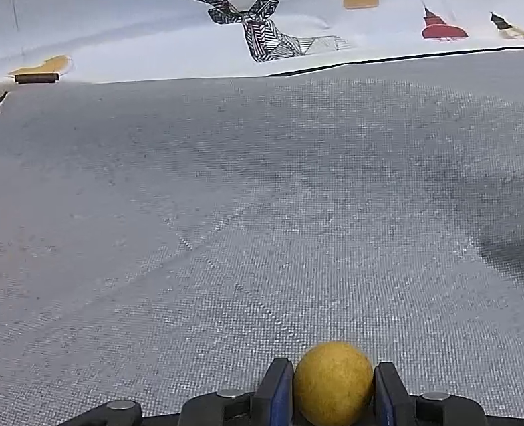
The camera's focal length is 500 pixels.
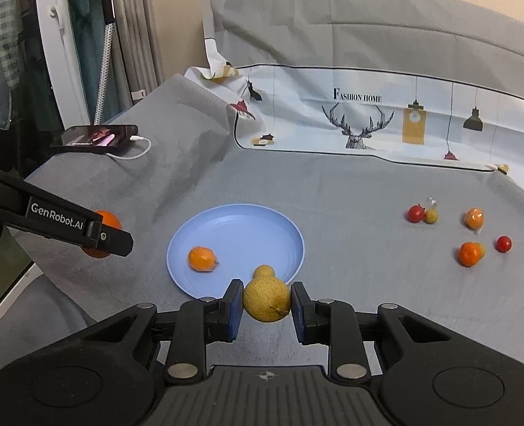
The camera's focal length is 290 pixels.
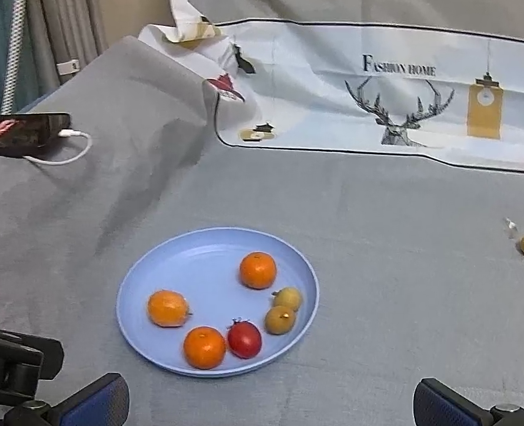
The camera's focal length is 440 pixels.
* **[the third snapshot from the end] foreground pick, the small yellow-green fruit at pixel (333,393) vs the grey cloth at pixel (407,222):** small yellow-green fruit
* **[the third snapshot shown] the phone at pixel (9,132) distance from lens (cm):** 43.5
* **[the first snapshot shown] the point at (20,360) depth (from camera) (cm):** 16.4
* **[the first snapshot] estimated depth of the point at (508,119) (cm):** 21.8
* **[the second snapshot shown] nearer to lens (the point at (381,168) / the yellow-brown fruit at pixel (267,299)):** yellow-brown fruit at pixel (267,299)
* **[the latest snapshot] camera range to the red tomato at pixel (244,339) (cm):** 37.2
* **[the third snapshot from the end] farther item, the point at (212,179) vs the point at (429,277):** point at (212,179)
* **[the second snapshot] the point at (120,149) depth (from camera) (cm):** 39.6
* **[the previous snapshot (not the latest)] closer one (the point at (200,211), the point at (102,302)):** point at (102,302)
